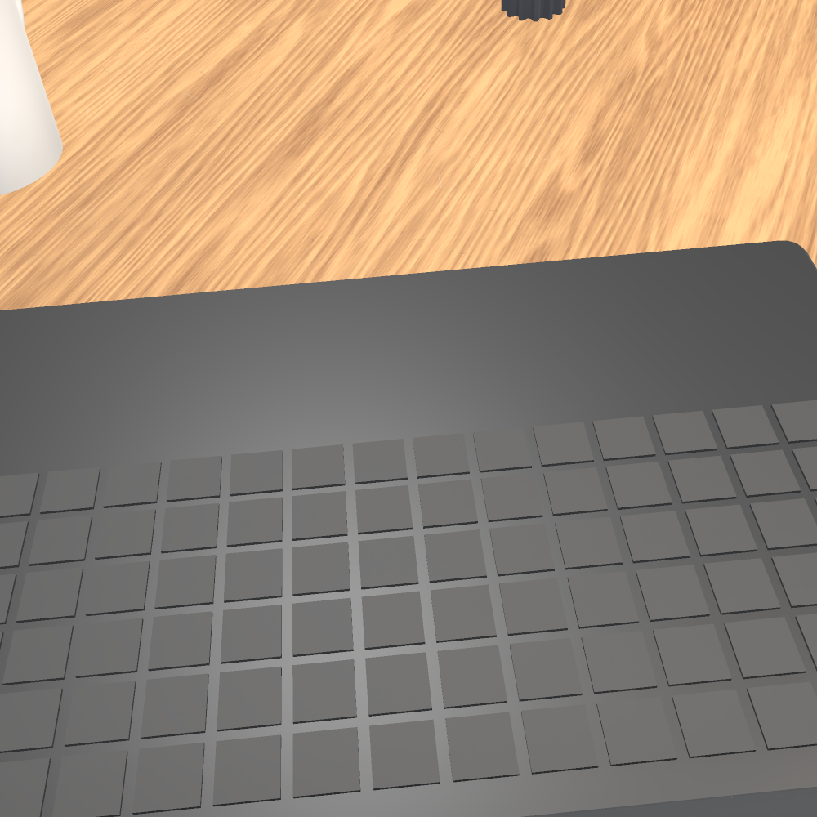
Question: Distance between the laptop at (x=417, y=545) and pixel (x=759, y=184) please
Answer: 9.4 inches.

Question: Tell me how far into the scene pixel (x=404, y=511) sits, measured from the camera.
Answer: 11.7 inches.

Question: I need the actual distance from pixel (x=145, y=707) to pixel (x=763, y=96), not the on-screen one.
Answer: 15.3 inches.

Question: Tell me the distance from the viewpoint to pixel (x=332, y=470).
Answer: 12.2 inches.

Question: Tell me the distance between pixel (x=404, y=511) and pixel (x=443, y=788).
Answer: 3.3 inches.

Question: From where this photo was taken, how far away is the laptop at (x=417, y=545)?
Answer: 11.4 inches.

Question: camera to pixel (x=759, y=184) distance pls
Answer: 16.8 inches.

